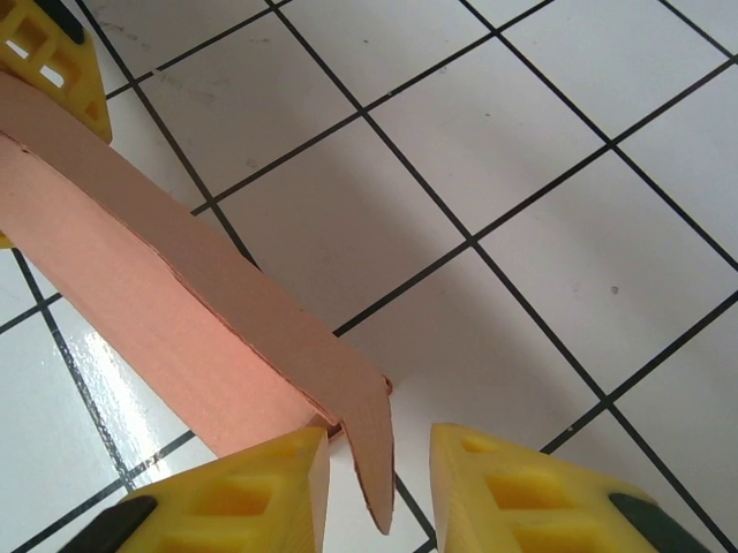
**Question:** Could you work out the distance between point x=623, y=258 and point x=531, y=423?
(a) 9.8 centimetres
(b) 13.8 centimetres
(c) 7.0 centimetres
**Answer:** a

**Question:** Which object, point x=605, y=494 or point x=623, y=258, has more distance to the camera?
(a) point x=605, y=494
(b) point x=623, y=258
**Answer:** b

**Question:** please estimate depth for point x=672, y=289
(a) 44.2 centimetres
(b) 11.6 centimetres
(c) 22.6 centimetres
(d) 5.9 centimetres
**Answer:** c

